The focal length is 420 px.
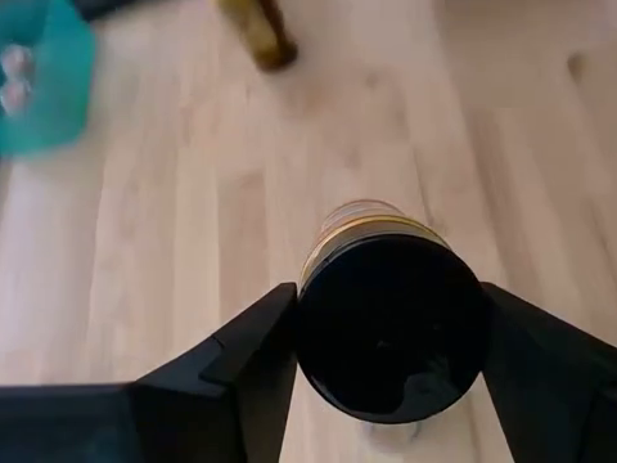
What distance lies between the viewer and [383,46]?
1.327 ft

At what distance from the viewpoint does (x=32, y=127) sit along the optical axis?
1.564 feet

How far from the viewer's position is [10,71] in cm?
49.0

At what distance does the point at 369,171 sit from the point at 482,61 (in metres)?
0.145

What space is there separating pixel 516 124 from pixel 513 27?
0.102 metres

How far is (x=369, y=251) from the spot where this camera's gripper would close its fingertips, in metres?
0.028

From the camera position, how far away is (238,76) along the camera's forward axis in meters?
0.454

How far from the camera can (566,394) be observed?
62 millimetres

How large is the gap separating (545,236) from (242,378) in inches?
11.78

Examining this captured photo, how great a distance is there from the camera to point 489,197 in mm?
321

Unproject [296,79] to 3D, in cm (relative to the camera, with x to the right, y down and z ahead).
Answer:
(-1.2, -15.5, 42.6)

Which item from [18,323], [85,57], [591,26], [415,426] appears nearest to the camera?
[415,426]

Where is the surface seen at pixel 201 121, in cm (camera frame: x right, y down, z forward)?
(-11.2, -11.6, 45.0)

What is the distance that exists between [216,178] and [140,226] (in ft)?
0.299

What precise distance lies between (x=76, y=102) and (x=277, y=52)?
0.254 meters

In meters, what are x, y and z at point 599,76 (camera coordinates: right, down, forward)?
(0.240, -0.128, 0.322)

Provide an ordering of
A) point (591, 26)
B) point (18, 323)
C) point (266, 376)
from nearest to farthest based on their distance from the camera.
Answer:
point (266, 376) → point (591, 26) → point (18, 323)

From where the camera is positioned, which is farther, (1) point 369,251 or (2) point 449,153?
(2) point 449,153

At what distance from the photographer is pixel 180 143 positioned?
0.449 m

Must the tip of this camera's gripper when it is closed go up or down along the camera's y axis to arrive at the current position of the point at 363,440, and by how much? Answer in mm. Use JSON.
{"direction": "down", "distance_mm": 130}

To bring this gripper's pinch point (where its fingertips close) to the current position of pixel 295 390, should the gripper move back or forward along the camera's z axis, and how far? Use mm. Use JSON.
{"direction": "forward", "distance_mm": 215}

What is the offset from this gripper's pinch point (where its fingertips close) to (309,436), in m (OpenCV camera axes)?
(-0.019, 0.132, 0.200)

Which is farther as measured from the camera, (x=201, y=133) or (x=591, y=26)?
(x=201, y=133)

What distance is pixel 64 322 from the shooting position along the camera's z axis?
0.421m

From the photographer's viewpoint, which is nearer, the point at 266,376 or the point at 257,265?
the point at 266,376

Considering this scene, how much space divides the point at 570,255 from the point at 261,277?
0.802ft

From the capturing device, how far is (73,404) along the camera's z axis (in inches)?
1.43
